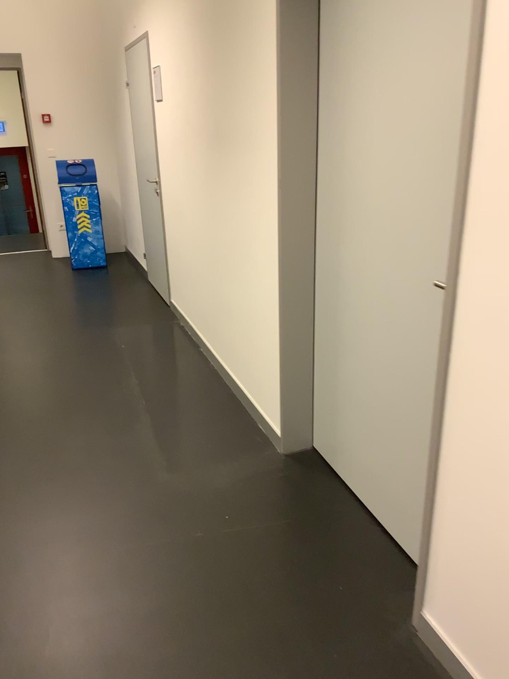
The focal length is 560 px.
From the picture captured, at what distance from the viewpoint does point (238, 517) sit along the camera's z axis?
219 cm

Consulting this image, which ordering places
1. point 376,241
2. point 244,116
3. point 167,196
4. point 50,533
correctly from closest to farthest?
point 376,241
point 50,533
point 244,116
point 167,196

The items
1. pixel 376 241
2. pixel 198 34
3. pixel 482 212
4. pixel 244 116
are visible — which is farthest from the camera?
pixel 198 34

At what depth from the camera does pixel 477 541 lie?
1.36 metres

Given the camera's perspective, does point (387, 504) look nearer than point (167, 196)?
Yes

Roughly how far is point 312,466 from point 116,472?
0.87m

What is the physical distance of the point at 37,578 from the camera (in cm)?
191

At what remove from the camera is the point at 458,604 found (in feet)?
4.86

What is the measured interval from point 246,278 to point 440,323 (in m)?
1.31

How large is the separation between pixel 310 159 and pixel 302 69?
32 cm

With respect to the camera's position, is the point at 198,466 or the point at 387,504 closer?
the point at 387,504

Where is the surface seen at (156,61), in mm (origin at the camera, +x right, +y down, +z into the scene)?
(-648, -1810, 3762)

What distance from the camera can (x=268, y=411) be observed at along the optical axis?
2.71 meters

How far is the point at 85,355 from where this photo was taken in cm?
375

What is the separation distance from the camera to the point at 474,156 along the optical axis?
1.18 metres

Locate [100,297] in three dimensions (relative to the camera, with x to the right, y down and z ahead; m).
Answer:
(-1.35, -0.31, 4.99)

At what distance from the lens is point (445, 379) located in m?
1.35

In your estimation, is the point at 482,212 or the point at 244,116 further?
the point at 244,116

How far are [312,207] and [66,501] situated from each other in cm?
155

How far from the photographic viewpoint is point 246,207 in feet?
8.43

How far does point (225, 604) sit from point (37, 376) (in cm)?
214

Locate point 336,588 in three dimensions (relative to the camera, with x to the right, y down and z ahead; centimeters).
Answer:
(27, 84, 184)

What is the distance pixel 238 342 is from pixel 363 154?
4.48ft
